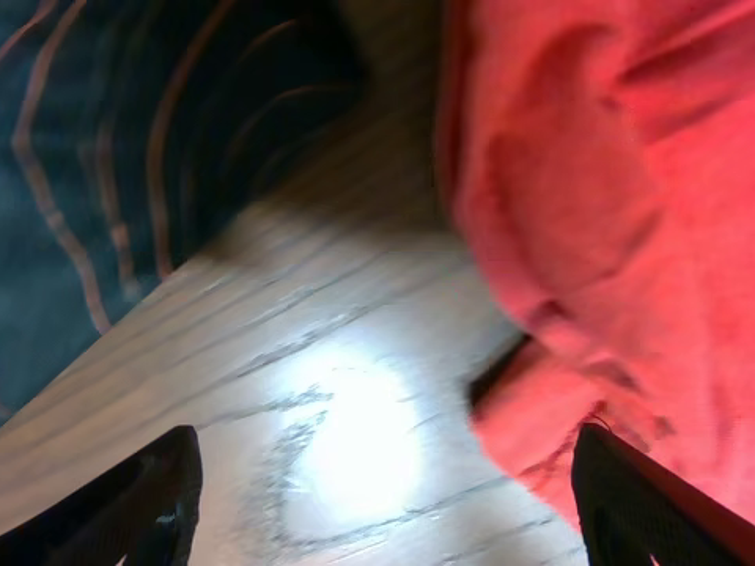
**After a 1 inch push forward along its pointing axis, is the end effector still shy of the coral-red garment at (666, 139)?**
Yes.

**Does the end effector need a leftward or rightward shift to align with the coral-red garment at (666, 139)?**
Right.

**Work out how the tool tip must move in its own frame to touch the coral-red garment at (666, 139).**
Right by 7.2 cm, then up by 5.0 cm, then forward by 6.1 cm.

